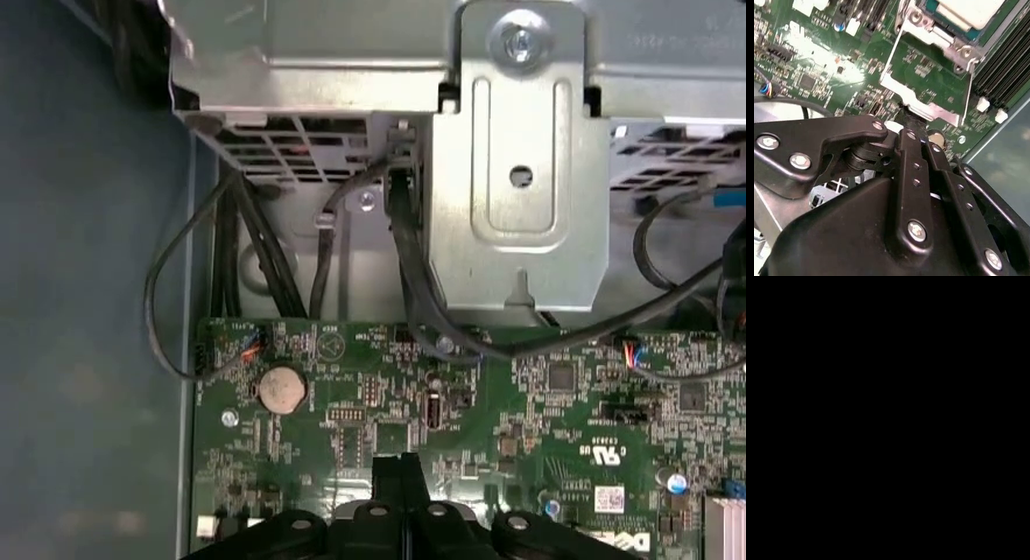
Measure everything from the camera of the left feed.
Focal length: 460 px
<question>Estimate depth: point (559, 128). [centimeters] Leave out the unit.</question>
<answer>12.5</answer>
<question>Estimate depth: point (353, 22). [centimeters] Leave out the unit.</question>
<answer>12.7</answer>
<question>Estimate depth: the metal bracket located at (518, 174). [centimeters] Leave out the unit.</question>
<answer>12.7</answer>
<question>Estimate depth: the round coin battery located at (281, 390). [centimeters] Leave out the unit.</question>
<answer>20.0</answer>
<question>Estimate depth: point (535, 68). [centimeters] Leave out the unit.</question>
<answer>12.5</answer>
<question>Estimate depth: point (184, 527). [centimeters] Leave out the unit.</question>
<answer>20.1</answer>
